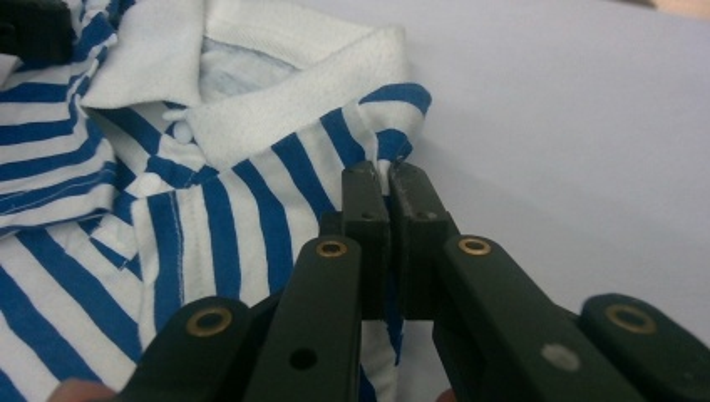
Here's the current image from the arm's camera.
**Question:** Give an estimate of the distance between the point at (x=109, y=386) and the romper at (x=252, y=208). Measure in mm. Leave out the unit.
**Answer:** 69

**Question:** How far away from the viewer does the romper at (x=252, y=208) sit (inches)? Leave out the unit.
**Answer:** 4.5

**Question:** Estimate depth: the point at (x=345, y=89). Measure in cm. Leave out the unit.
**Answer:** 12.9

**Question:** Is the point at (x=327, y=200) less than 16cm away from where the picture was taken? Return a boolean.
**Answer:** True

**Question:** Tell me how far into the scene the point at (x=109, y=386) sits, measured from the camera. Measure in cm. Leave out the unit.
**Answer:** 11.0

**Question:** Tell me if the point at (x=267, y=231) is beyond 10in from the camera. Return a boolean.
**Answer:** False

